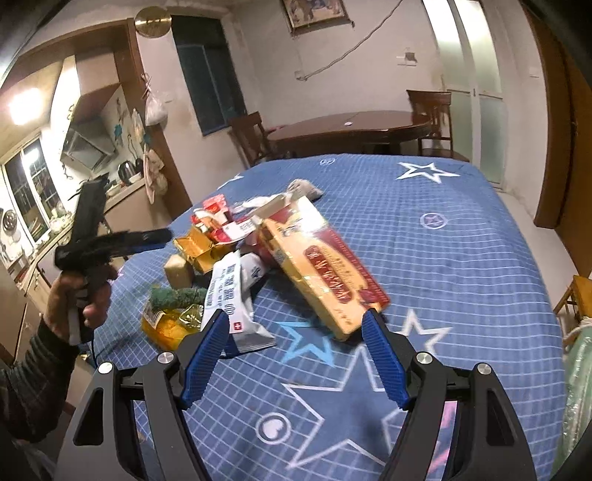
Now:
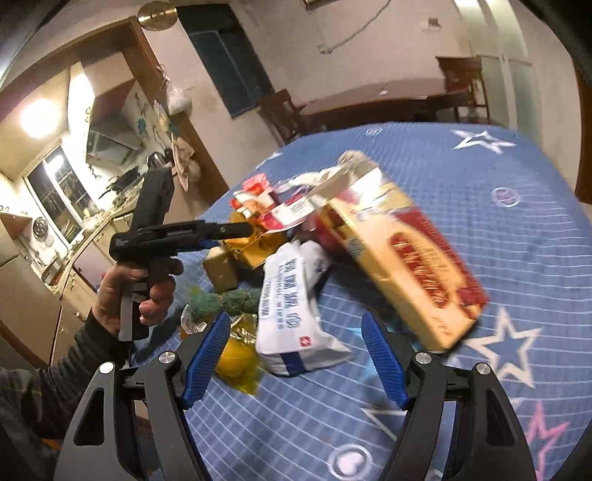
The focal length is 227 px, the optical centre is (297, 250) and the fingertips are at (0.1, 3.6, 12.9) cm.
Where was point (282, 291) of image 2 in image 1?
[223, 287]
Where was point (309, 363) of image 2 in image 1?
[241, 346]
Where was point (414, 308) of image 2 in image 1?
[321, 302]
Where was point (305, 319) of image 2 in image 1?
[239, 309]
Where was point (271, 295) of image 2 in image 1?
[214, 290]
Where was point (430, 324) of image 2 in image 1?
[333, 315]
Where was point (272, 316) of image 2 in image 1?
[214, 306]
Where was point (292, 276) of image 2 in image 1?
[231, 276]
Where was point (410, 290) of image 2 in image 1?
[319, 289]
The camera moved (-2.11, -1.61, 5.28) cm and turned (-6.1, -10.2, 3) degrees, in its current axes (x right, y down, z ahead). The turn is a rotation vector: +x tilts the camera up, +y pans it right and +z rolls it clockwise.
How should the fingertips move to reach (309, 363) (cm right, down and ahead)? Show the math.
In image 1: (241, 346)
Lens distortion: small
Corrected for the turn = (241, 346) rotated by (6.1, 10.2, -3) degrees = (288, 318)
Parallax in y = 318 − 363 = -45 px
Pixels from centre = 318 − 250 = 68 px
Depth = (focal length × move down − pixels from centre × move ahead) / parallax = (227 × (-1.61) − 68 × 5.28) / (-45) = (-365.47 − 359.04) / (-45) = -724.51 / (-45) = 16.1 cm
Right of the camera ≈ 0.9 cm
Down from the camera ≈ 8.8 cm
From the fingertips = (right, down, depth) − fingertips = (0.9, 8.8, 16.1) − (0.1, 3.6, 12.9) = (0.8, 5.2, 3.2) cm
Between the fingers? no
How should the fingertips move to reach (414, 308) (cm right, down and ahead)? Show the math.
In image 1: (321, 302)
Lens distortion: too large to triangulate
Estimated depth ≈ 12.7 cm
Right of the camera ≈ 7.5 cm
Down from the camera ≈ 3.7 cm
From the fingertips = (right, down, depth) − fingertips = (7.5, 3.7, 12.7) − (0.1, 3.6, 12.9) = (7.4, 0.1, -0.2) cm
Between the fingers? no
